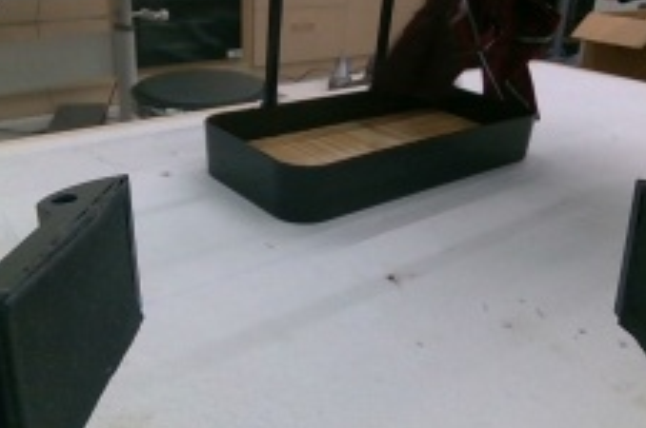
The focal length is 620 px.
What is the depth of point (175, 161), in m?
0.38
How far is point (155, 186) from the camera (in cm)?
33.9
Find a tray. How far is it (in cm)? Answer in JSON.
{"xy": [341, 166], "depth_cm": 30.2}
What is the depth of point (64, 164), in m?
0.36
